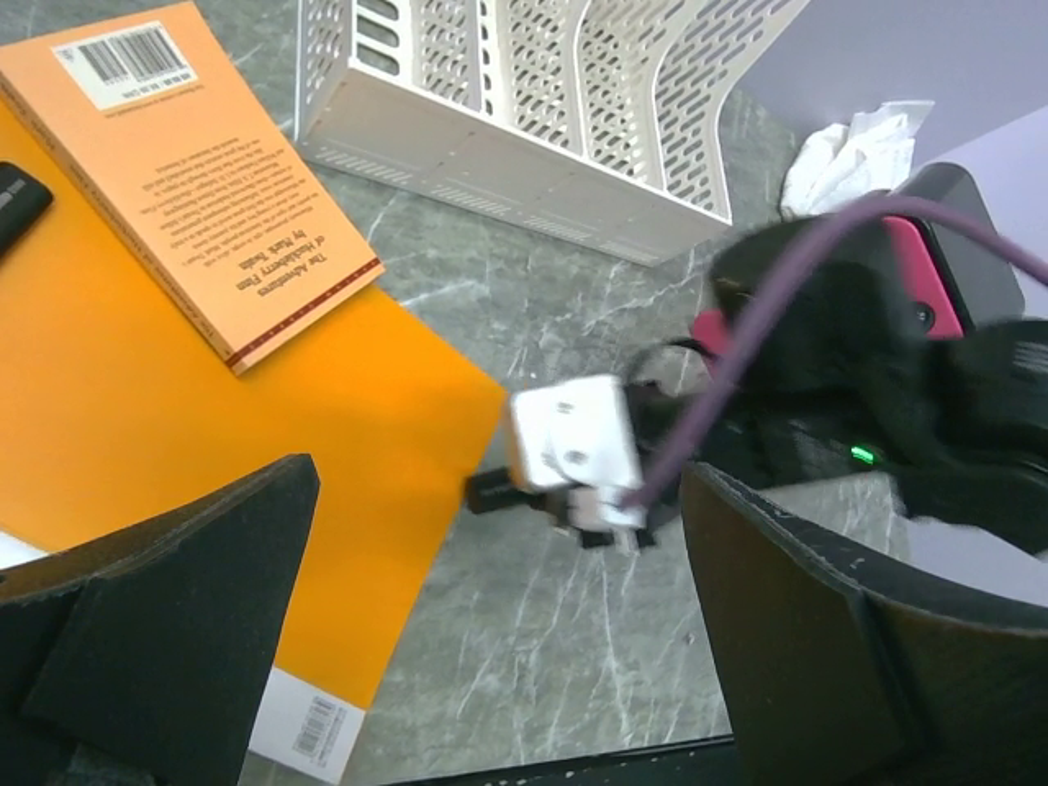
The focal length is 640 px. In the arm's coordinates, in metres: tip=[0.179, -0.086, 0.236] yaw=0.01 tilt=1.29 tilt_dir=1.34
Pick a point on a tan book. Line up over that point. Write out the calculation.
Tan book: pixel (136, 99)
Going straight down, the gripper lands at: (225, 540)
Offset right in the picture ~ -0.082 m
Offset up in the picture ~ 0.207 m
Picture right, in the arm's axes = (cos(yaw), sin(yaw)) = (cos(0.01), sin(0.01)) = (1.000, 0.010)
Picture up, in the arm's axes = (-sin(yaw), cos(yaw)) = (-0.010, 1.000)
Move = offset right * picture right + offset up * picture up = -0.082 * (1.000, 0.010) + 0.207 * (-0.010, 1.000) = (-0.084, 0.206) m
Target = tip + move = (0.179, -0.086) + (-0.084, 0.206) = (0.095, 0.120) m
Distance to move = sqrt((-0.084)**2 + 0.206**2) = 0.222 m
Lined up before the move (within 0.02 m)? 0.222 >= 0.02, so no
